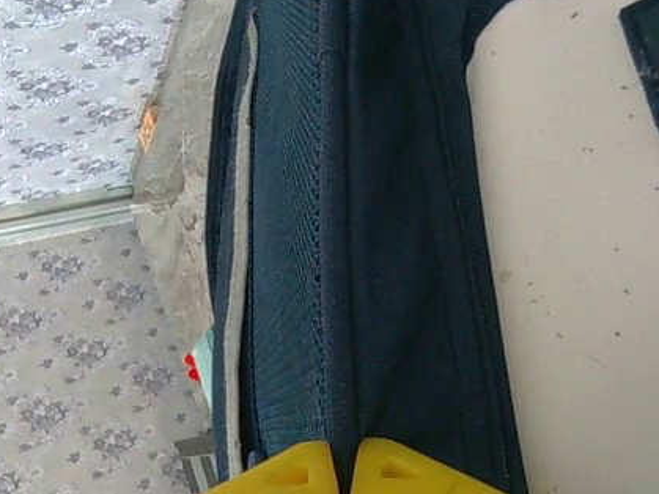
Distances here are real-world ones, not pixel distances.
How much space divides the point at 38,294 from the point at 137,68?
1.059 feet

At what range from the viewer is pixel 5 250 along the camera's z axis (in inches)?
29.74

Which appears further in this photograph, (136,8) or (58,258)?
(58,258)

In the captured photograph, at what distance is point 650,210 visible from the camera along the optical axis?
9.6 cm

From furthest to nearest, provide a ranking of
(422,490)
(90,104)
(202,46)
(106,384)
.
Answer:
(106,384), (90,104), (202,46), (422,490)

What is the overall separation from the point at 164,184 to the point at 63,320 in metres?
0.232

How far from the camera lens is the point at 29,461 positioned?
2.222 ft

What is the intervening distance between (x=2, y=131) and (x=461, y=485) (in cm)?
65.8

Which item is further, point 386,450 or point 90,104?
point 90,104

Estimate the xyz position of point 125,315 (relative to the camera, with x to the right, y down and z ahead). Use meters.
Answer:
(-0.259, 0.087, 0.780)

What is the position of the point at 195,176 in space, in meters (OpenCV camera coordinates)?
(-0.124, -0.065, 0.572)

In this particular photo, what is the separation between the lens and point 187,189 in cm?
59.7

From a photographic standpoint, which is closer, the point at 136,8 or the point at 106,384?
the point at 136,8

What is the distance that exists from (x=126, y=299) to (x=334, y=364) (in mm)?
743

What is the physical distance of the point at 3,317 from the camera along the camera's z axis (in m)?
0.726

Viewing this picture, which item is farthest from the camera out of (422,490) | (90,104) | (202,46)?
(90,104)

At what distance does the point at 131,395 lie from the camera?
2.442ft

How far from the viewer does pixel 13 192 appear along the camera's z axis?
0.735 m

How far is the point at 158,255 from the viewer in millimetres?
739

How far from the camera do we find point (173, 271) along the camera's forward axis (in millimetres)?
697

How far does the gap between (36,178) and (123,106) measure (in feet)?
0.523

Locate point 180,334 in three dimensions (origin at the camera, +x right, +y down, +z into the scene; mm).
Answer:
(-178, 104, 735)

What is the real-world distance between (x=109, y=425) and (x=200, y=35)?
47.0 centimetres
